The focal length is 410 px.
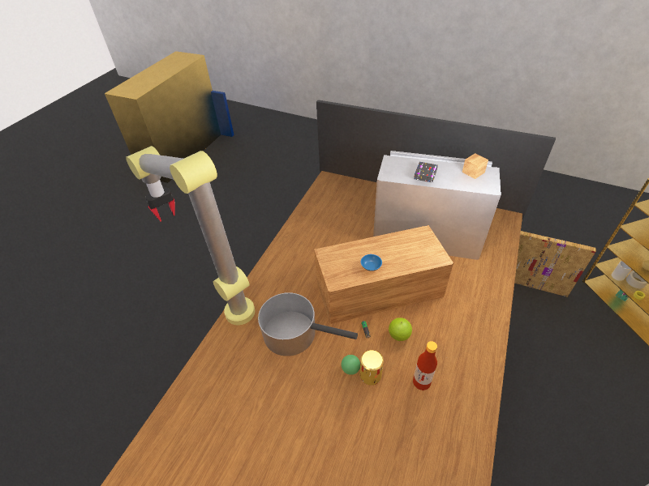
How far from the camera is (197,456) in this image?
1246 millimetres

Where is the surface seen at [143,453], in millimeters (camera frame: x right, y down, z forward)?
(-555, 644, 1259)

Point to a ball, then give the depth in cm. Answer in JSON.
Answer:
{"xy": [350, 364], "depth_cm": 137.3}

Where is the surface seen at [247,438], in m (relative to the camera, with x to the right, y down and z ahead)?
(-0.238, 0.609, 1.278)

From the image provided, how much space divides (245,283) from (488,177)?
3.313 feet

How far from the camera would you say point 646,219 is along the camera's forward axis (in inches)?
91.79

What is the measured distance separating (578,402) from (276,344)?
5.507 feet

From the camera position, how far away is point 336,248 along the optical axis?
61.89 inches

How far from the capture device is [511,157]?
1.799m

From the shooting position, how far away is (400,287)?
1511mm

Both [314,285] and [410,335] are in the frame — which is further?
[314,285]

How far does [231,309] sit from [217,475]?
0.550 m

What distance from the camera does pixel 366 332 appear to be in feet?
4.959

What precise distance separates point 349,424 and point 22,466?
1.755 m

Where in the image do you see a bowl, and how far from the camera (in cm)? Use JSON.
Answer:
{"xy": [371, 262], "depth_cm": 150.7}

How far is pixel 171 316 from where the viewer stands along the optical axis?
257.5 centimetres

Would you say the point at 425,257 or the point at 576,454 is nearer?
the point at 425,257

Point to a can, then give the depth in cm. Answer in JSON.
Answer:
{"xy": [371, 367], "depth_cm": 131.3}

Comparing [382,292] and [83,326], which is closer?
[382,292]

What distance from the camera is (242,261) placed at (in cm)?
288.5

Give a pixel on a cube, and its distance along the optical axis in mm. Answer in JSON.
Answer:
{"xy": [474, 166], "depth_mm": 1560}
